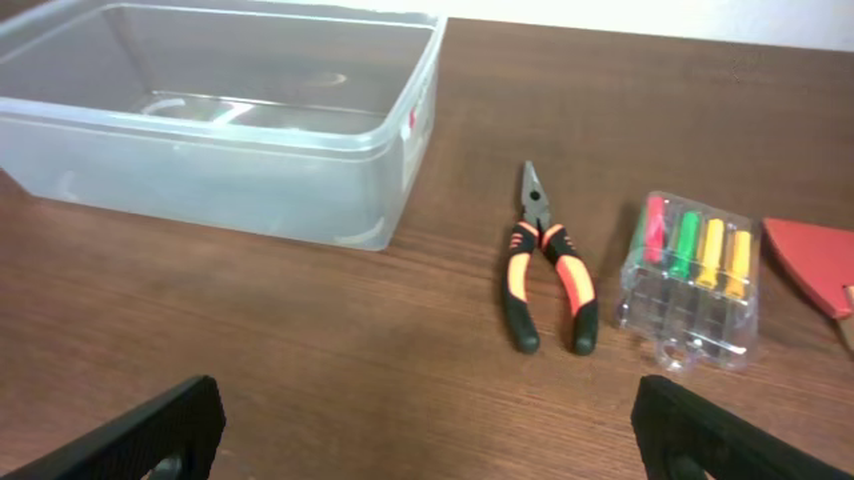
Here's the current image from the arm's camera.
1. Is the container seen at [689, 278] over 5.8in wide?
No
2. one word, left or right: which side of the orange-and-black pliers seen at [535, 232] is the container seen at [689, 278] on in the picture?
Right
